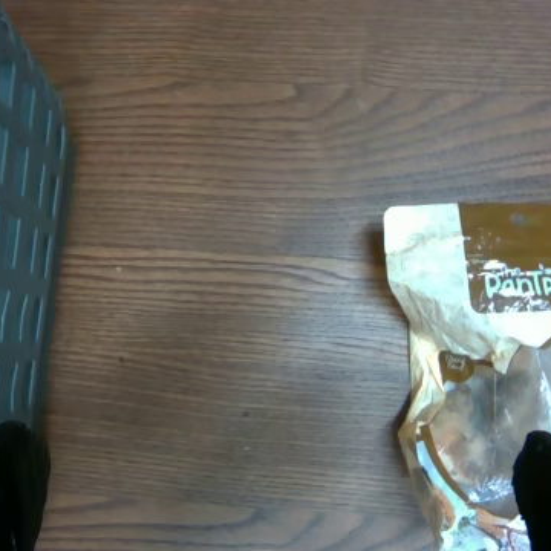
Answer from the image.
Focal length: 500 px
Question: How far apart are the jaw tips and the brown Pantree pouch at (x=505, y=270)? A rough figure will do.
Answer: 22 centimetres

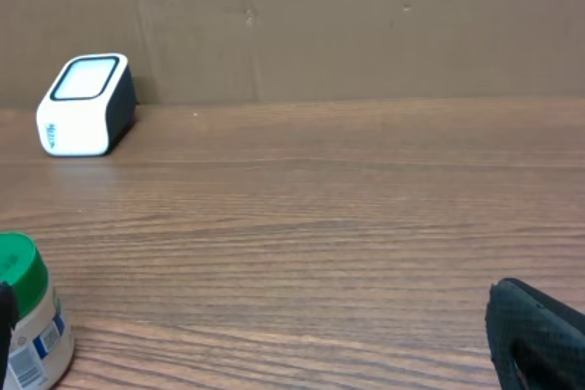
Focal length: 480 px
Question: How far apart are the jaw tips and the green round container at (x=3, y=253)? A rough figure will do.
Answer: 24 centimetres

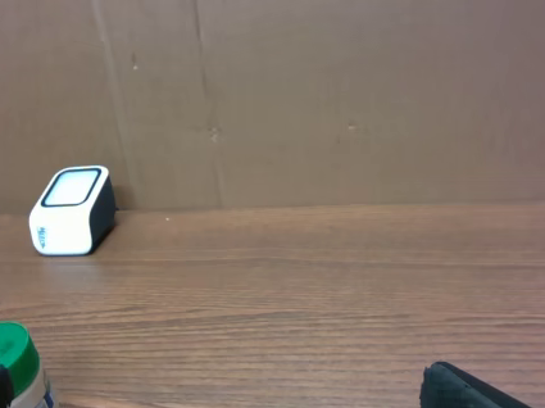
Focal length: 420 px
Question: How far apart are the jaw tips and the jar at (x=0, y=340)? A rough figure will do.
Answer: 24 centimetres

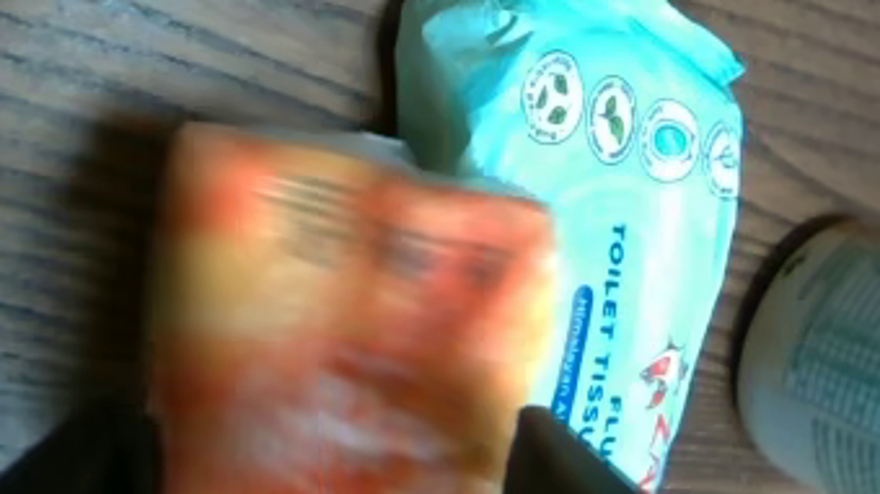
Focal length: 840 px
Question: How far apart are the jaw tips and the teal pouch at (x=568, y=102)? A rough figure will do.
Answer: 7 centimetres

